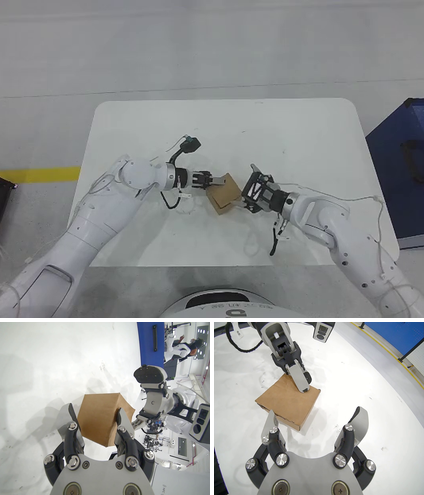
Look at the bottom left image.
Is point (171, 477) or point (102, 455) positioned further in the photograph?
point (171, 477)

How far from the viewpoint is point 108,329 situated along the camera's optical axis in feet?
0.65

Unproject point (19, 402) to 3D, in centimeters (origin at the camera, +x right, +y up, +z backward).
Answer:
(-9.8, 0.9, -8.6)

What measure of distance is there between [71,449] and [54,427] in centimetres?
7.6

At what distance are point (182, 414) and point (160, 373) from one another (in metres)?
0.16

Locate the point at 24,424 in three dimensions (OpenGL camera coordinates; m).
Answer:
(-0.097, -0.018, -0.092)

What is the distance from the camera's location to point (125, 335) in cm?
28.0

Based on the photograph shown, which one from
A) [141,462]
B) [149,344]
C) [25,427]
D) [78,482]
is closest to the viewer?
[78,482]

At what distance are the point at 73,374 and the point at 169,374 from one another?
5.18 m

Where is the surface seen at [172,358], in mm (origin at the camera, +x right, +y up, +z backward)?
(1469, 1094, -1499)

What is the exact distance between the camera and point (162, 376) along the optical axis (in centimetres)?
12.9

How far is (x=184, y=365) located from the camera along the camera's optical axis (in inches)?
174.29

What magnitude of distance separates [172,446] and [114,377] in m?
7.53

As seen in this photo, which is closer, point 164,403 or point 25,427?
point 25,427

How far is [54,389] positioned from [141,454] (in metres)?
0.14

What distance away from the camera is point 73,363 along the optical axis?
134mm

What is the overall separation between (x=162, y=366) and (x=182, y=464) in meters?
7.18

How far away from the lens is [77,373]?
5.67 inches

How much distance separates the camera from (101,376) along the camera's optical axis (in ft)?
0.65

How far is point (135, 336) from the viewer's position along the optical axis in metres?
0.36

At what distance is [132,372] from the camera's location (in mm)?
387

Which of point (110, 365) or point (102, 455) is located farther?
point (102, 455)

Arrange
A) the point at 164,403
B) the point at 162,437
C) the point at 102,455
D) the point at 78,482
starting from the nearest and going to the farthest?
the point at 78,482
the point at 164,403
the point at 102,455
the point at 162,437
